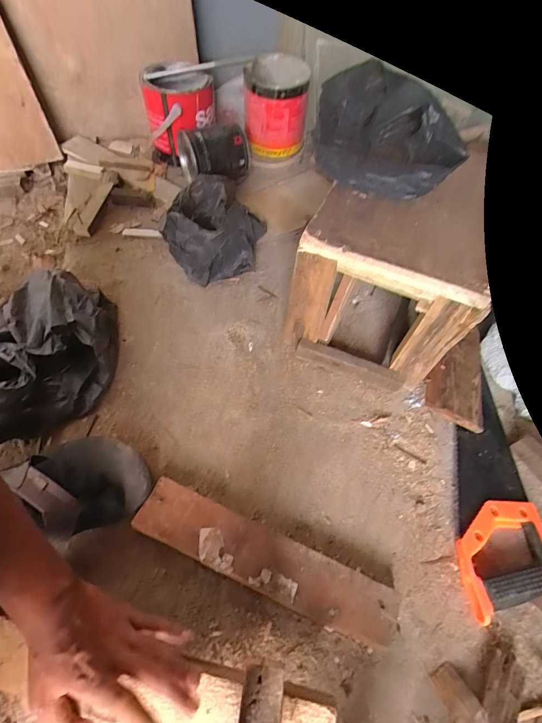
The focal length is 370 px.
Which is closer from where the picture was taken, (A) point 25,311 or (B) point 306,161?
(A) point 25,311

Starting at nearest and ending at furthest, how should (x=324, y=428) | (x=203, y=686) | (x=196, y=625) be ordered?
(x=203, y=686) → (x=196, y=625) → (x=324, y=428)

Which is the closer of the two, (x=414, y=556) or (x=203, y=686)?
(x=203, y=686)

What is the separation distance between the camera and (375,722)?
1.213ft

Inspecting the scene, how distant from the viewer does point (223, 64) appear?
2.884ft

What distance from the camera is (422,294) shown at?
42.7cm

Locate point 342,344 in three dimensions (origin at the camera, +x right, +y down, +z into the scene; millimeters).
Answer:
(123, -29, 626)

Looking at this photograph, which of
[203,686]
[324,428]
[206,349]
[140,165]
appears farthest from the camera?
[140,165]

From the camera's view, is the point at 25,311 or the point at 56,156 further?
the point at 56,156

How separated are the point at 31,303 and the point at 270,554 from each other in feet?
1.745

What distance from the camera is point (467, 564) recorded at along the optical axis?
0.439 m

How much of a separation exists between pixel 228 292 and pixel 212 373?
175 mm

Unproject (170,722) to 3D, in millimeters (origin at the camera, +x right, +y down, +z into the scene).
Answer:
(-88, 317, 322)

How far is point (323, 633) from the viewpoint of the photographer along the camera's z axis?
16.06 inches

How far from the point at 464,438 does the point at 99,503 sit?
50.1 centimetres

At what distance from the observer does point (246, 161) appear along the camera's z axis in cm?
83.4

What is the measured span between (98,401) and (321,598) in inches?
15.41

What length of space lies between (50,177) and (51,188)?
0.079 feet

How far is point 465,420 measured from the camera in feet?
1.738

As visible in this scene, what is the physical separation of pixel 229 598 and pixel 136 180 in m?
0.847

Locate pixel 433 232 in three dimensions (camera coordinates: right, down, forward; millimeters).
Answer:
(204, -161, 456)

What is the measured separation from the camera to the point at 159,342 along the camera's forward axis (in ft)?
1.982

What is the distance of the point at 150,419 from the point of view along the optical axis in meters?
0.532
